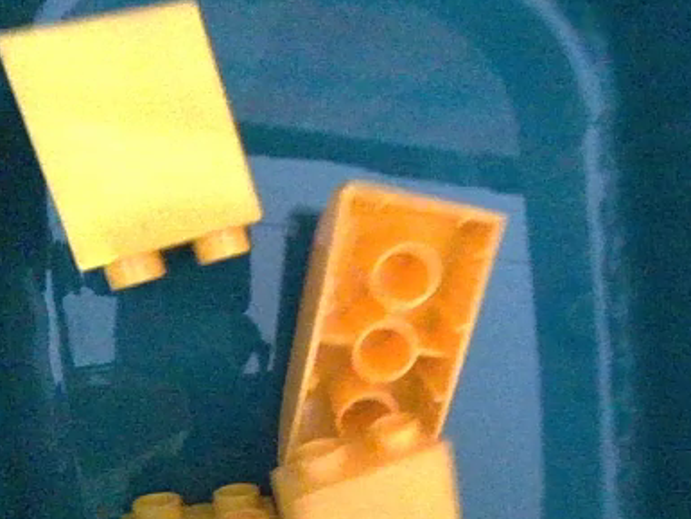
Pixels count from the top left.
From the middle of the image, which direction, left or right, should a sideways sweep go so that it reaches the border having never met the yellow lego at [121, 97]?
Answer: right
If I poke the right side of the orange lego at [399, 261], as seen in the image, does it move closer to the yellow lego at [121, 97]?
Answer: yes
